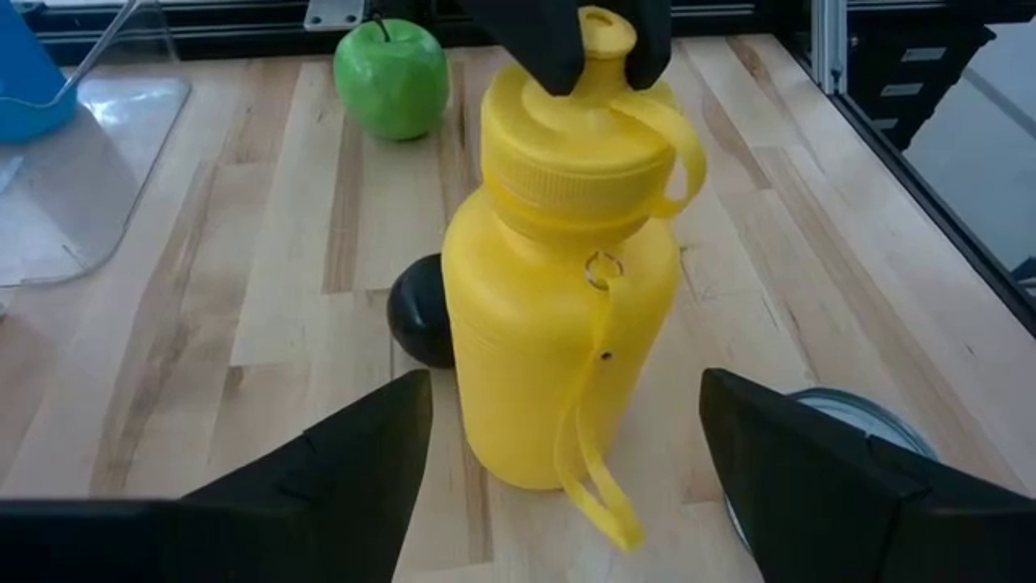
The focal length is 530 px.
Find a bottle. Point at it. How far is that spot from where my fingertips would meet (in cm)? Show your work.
Where the fingertips would meet: pixel (571, 387), depth: about 11.0 cm
Bottle: pixel (559, 292), depth: about 13.5 cm
Forward = object depth - fingertip depth = 13.5 - 11.0 = 2.5 cm
Right of the fingertips: about -0.1 cm
Down from the fingertips: about -2.0 cm
Distance = sqrt(forward^2 + right^2 + down^2) = sqrt(2.5^2 + (-0.1)^2 + (-2.0)^2) = 3.2 cm
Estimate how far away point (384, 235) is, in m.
0.34
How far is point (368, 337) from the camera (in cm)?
28.9
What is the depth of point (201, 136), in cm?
39.4
